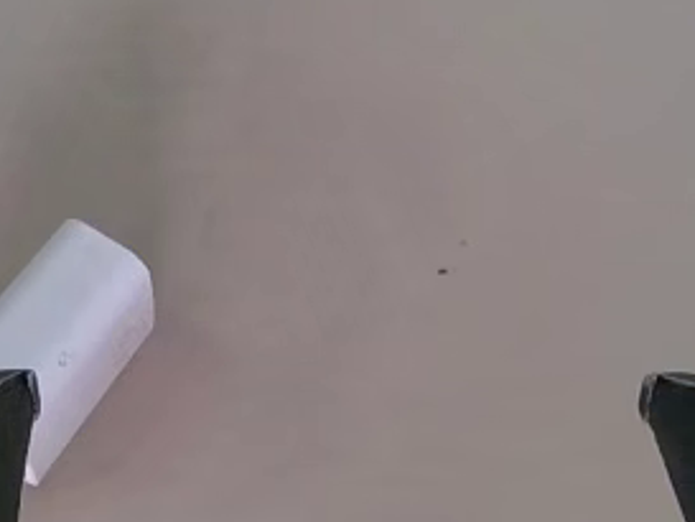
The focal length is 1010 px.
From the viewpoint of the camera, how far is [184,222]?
237 mm

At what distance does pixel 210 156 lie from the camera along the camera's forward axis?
24.8 centimetres

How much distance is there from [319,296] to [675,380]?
0.460 ft

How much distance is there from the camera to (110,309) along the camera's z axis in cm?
18.5

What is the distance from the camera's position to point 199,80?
259 mm

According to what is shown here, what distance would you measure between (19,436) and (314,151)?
16.7 centimetres

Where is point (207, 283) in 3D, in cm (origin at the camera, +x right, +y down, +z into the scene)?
(-3.4, 0.5, 23.0)

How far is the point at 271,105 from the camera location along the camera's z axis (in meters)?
0.259

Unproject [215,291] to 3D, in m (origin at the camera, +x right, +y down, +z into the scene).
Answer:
(-0.032, 0.007, 0.230)

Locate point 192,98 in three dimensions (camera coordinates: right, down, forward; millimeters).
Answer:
(-41, -43, 256)

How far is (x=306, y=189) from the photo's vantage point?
24.9cm

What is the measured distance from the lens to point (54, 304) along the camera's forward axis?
18.2 cm

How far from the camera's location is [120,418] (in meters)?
0.208

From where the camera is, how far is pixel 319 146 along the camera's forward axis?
0.256m
